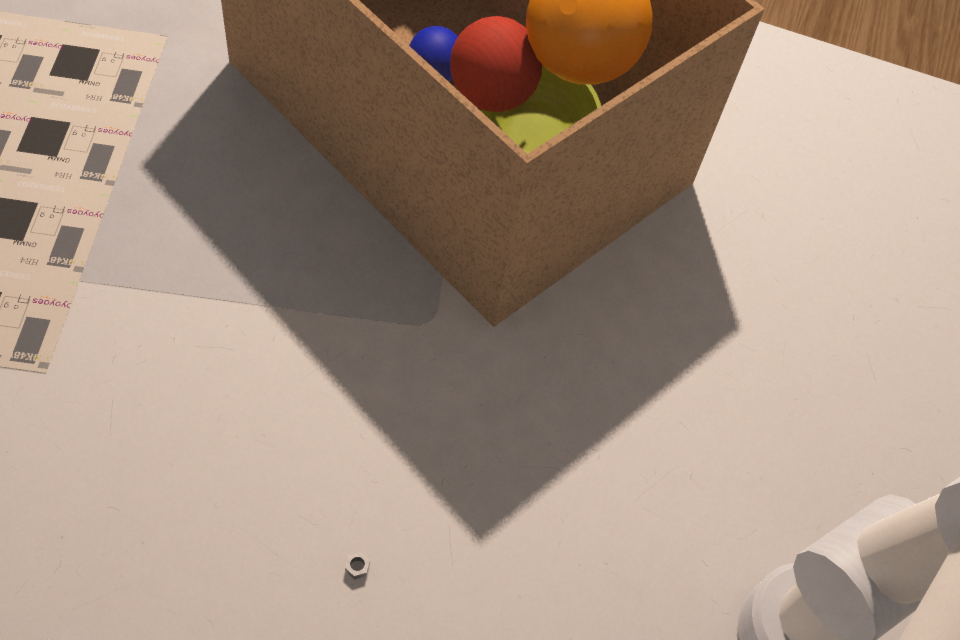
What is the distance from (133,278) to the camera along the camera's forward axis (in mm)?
732

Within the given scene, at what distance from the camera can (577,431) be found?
705mm

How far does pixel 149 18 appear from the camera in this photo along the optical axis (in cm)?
85.6

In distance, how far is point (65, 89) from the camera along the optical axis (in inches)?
31.93

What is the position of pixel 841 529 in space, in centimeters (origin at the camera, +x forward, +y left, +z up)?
(54.3, -17.7, -10.2)

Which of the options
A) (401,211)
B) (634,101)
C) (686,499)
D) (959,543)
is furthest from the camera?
(401,211)

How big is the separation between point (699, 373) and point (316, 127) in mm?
315

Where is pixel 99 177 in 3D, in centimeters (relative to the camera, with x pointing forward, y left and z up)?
(77.2, 26.5, 9.9)

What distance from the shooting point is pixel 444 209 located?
70.0 centimetres

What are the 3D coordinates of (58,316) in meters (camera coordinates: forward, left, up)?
(0.712, 0.270, 0.002)

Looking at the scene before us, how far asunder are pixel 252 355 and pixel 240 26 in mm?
245

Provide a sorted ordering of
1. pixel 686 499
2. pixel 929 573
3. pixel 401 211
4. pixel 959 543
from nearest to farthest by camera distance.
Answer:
pixel 959 543
pixel 929 573
pixel 686 499
pixel 401 211

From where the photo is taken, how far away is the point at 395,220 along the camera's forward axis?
0.766 meters

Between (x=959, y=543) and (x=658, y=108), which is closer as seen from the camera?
(x=959, y=543)

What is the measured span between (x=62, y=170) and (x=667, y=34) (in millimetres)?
427

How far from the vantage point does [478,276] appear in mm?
715

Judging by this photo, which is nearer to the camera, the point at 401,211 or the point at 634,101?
the point at 634,101

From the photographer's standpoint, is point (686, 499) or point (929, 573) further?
point (686, 499)

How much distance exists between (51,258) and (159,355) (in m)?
0.106

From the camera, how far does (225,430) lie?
0.682 metres

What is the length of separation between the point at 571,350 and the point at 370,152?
18.7 cm

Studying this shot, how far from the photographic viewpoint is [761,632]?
0.613 meters

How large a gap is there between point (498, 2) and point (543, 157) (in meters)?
0.316
